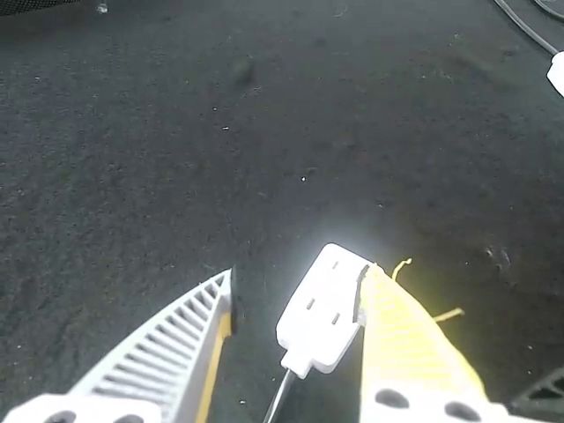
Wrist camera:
depth diff pixel (157, 236) - the white outlet socket seen at (322, 308) (mm):
46
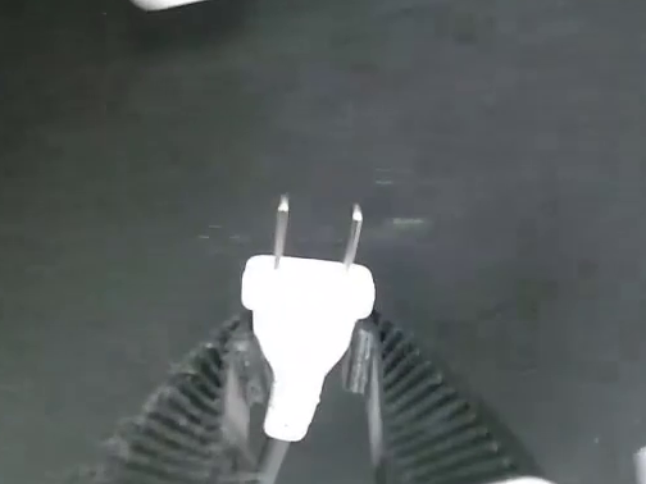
depth diff pixel (441, 304) - the plug seen at (308, 295) (mm):
52
